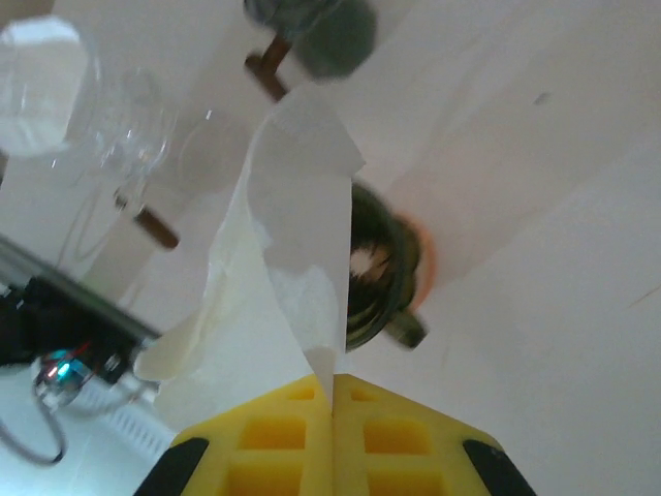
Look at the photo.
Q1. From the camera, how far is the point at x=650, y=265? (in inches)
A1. 12.2 inches.

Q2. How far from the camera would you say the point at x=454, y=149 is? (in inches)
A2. 14.5 inches.

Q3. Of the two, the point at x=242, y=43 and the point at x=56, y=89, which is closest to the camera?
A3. The point at x=56, y=89.

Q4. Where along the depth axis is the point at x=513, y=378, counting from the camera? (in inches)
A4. 13.4 inches.

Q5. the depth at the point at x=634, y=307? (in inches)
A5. 12.3 inches.

